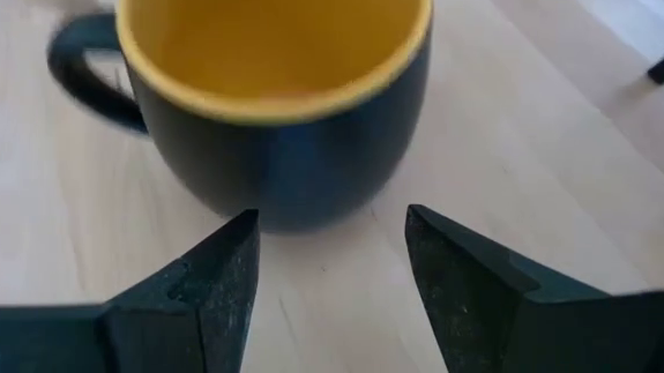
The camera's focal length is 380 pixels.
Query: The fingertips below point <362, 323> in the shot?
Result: No.
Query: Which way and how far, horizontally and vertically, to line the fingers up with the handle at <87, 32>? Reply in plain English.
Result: Roughly 77 millimeters to the left and 53 millimeters up.
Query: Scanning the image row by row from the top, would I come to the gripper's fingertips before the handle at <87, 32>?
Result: No.
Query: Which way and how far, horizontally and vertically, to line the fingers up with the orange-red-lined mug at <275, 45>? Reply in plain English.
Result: Roughly 20 millimeters to the left and 46 millimeters up.
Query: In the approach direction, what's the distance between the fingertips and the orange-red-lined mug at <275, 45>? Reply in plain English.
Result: That'd be 76 millimeters.
